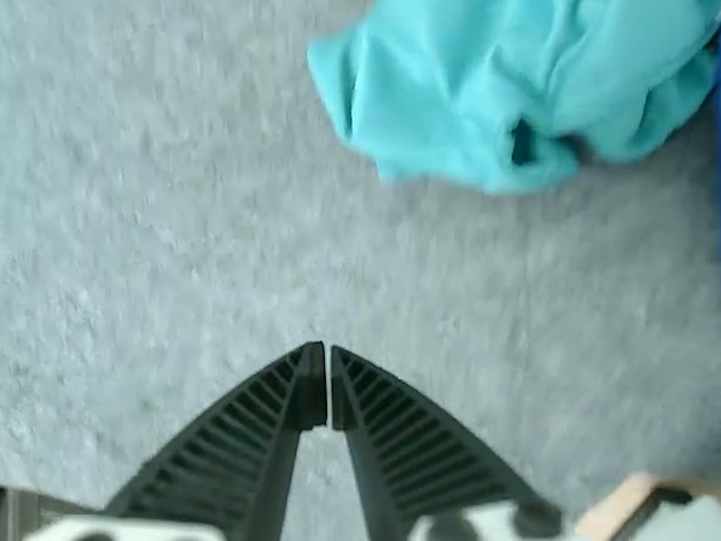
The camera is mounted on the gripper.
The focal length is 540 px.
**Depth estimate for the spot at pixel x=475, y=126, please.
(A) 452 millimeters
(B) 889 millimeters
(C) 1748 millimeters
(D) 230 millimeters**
D

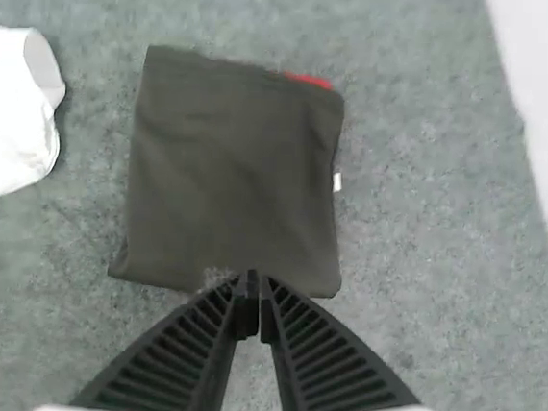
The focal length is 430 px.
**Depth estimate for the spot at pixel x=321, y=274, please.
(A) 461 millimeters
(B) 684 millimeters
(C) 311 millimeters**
C

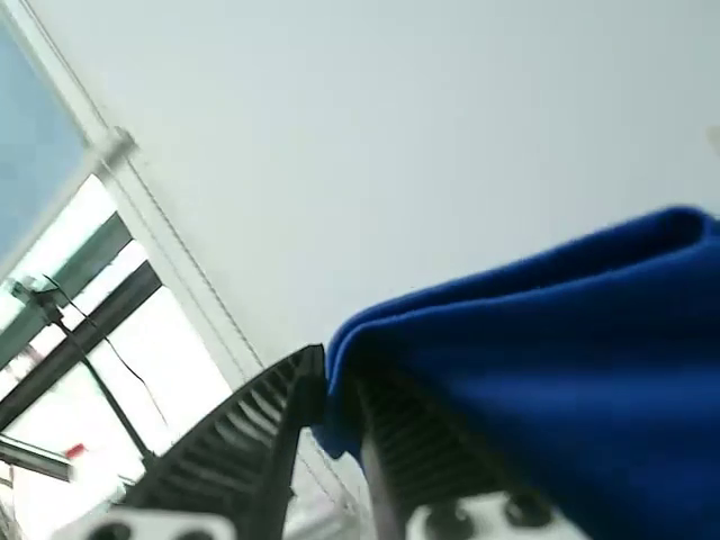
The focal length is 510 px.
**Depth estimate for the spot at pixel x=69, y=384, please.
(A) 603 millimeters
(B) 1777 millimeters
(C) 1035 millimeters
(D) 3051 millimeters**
B

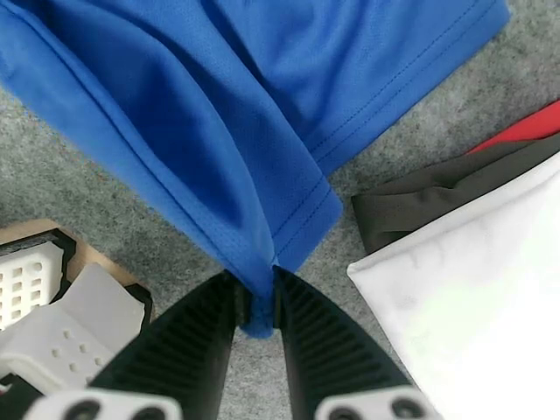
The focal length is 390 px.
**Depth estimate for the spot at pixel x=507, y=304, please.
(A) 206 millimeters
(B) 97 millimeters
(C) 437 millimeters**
A

